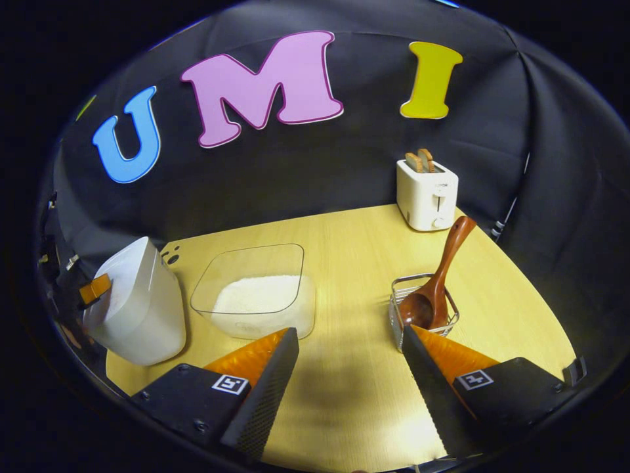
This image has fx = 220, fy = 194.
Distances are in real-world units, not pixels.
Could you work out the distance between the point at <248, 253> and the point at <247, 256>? approximately 8 mm
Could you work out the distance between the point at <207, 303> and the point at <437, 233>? approximately 565 mm
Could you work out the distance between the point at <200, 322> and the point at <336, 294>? approximately 321 mm
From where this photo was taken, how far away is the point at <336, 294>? approximately 398 mm
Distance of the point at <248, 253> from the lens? approximately 407 mm
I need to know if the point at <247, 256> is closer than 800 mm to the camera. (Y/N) Y
